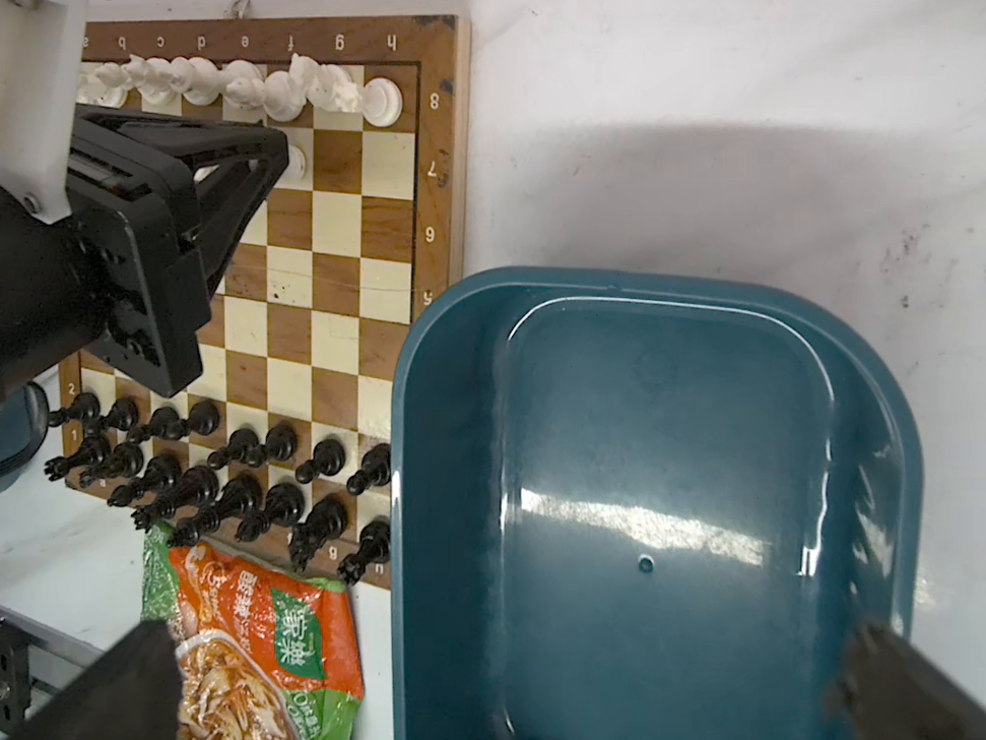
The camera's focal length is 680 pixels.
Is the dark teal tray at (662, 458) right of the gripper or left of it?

right

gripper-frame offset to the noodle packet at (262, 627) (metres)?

0.122 metres to the left; 0.220 metres down; 0.174 metres forward

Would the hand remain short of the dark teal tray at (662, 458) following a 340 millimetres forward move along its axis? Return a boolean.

false

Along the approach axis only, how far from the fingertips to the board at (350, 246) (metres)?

0.212 metres

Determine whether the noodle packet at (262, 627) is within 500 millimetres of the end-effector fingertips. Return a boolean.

true

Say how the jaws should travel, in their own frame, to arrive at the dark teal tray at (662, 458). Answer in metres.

0.064 metres to the right; 0.098 metres down; 0.150 metres forward

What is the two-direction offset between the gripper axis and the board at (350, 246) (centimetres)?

6.6 centimetres to the left; 3.9 centimetres down

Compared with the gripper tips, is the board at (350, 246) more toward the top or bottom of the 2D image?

top

